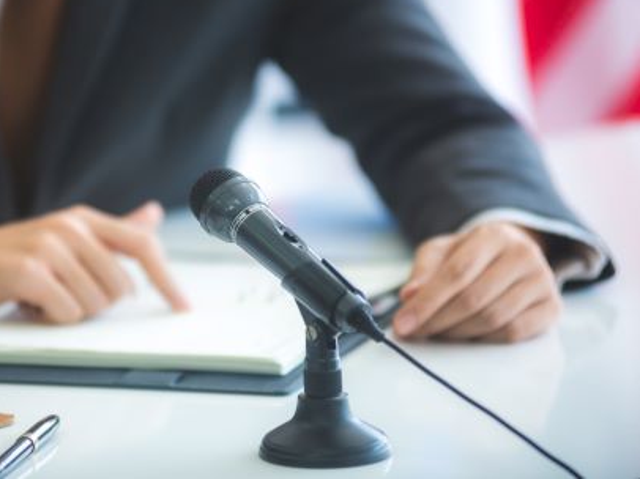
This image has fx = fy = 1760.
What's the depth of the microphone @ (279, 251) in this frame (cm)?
89.0 centimetres

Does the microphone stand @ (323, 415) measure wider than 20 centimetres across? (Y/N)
N

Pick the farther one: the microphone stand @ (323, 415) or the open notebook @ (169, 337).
The open notebook

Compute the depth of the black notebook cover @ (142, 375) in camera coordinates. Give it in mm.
1061 millimetres

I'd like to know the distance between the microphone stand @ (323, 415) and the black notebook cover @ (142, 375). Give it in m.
0.174 metres

